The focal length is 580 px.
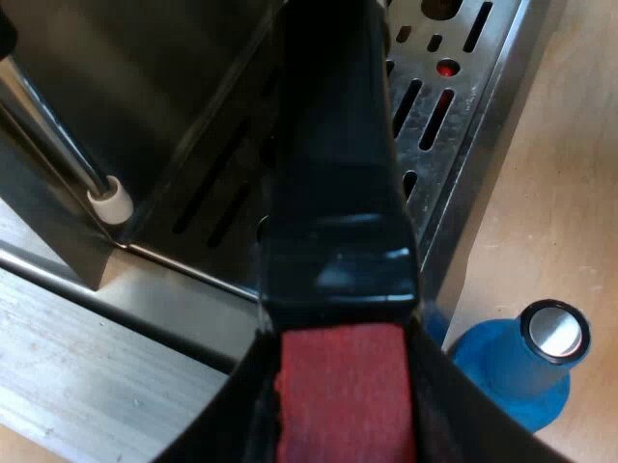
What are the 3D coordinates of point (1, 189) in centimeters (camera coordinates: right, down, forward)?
(-9.5, -1.7, 17.8)

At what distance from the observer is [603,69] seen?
34.7 cm

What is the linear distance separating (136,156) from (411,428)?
173 millimetres

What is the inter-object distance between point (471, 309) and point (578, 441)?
0.234ft

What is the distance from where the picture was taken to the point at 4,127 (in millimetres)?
168

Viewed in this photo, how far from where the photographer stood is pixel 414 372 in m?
0.10

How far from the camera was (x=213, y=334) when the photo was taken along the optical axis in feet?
0.73

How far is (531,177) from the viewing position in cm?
31.4

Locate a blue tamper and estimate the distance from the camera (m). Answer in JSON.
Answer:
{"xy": [517, 372], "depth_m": 0.219}

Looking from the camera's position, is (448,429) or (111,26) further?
(111,26)

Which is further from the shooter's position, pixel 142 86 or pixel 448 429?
pixel 142 86

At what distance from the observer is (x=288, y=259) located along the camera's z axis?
9.1 centimetres

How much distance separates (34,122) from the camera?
16.7 centimetres

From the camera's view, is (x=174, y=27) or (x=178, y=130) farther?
(x=178, y=130)

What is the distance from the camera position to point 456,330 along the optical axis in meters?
0.28

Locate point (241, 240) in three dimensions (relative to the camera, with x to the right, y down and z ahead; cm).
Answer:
(-3.0, -0.2, 23.6)

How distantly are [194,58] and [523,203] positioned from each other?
0.588ft

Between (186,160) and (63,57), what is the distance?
8.5 cm
